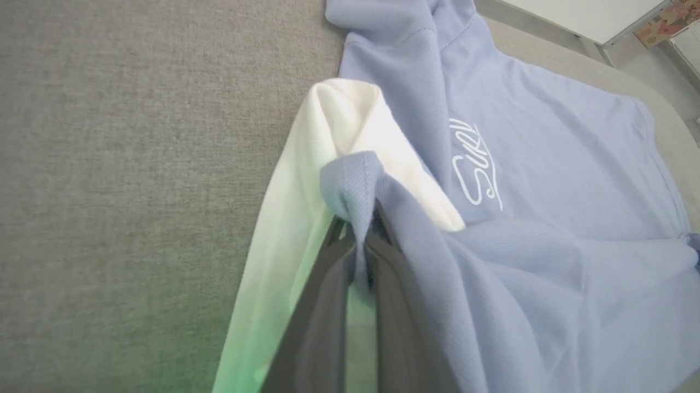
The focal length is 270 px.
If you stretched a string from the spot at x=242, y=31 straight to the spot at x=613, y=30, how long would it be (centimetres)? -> About 165.7 centimetres
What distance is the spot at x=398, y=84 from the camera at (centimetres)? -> About 14.0 centimetres
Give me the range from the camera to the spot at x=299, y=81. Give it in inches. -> About 5.4 inches
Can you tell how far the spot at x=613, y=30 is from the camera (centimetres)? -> About 109.9 centimetres
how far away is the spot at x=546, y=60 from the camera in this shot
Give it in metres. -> About 0.274 metres
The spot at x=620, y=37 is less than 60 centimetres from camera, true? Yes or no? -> No
